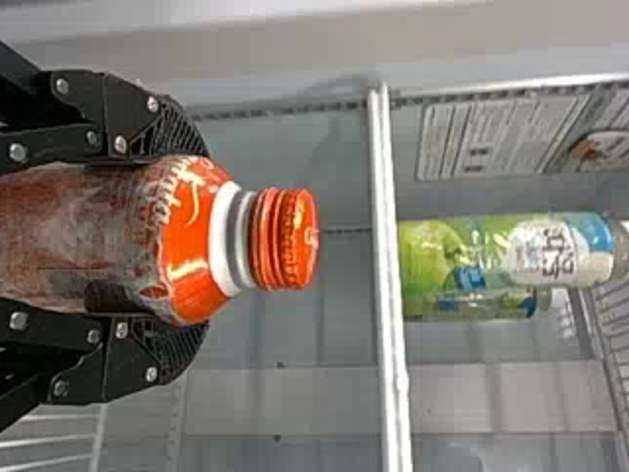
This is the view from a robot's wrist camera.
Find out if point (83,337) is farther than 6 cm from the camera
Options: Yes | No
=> Yes
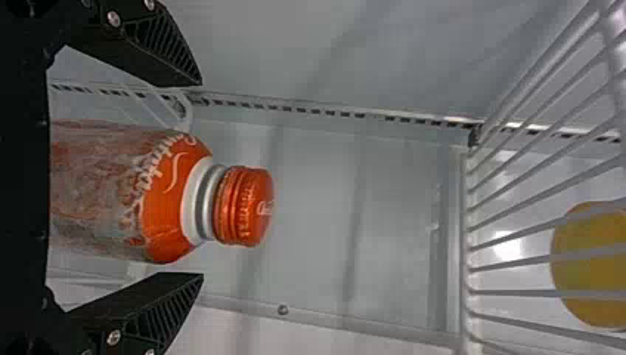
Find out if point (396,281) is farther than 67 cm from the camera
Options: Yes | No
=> No
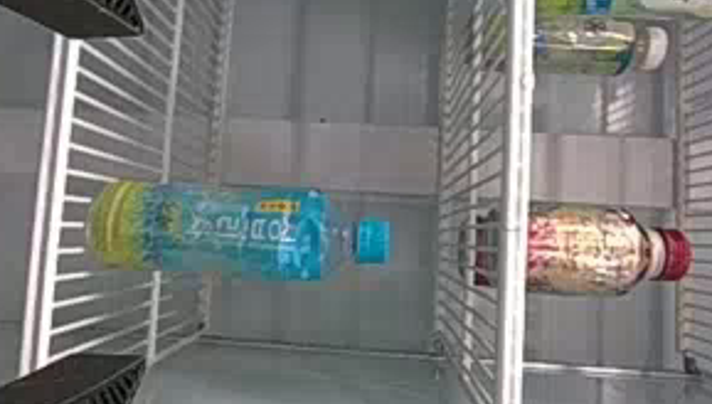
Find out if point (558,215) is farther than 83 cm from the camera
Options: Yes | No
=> No
